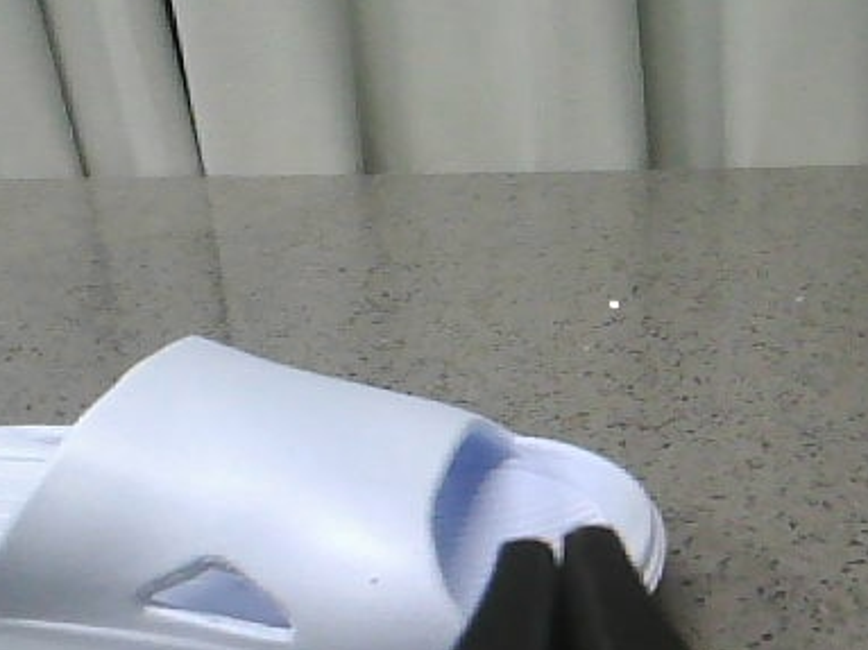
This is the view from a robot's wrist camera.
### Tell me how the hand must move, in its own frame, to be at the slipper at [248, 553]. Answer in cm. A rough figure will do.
6 centimeters left / 5 centimeters down / 9 centimeters forward.

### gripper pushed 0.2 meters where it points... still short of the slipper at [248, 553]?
No.

